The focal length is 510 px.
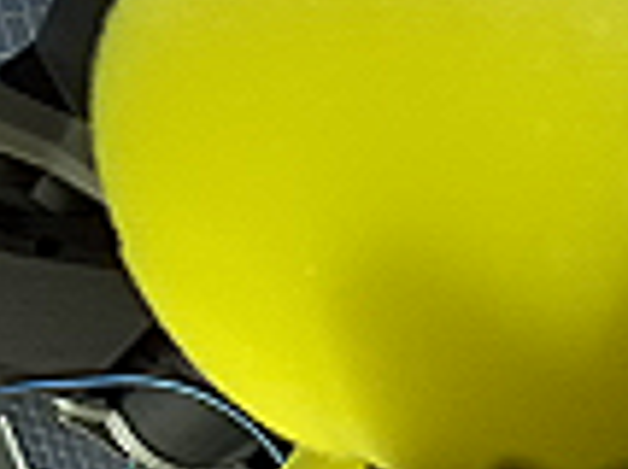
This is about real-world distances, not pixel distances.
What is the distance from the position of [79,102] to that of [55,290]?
0.847 ft

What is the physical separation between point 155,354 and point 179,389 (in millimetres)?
25

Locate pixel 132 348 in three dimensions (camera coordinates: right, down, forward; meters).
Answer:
(-0.100, 0.063, 0.292)

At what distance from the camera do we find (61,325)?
0.259 meters

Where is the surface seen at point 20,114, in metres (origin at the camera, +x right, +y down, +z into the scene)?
(-0.127, -0.052, 0.230)

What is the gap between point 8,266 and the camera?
21.9cm

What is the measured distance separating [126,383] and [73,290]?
0.271 ft

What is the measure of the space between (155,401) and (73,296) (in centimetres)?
9.5

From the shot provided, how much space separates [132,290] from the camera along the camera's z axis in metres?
0.244

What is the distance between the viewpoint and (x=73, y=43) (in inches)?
17.37

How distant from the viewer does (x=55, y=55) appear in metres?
0.453

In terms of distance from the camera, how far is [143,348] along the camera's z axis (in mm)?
292

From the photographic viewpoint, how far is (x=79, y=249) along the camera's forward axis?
0.225 metres

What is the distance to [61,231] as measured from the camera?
0.225 m

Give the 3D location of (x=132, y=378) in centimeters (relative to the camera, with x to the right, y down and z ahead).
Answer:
(-9.9, 7.8, 28.8)

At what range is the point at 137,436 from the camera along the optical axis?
0.318m

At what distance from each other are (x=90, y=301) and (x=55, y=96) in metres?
0.278
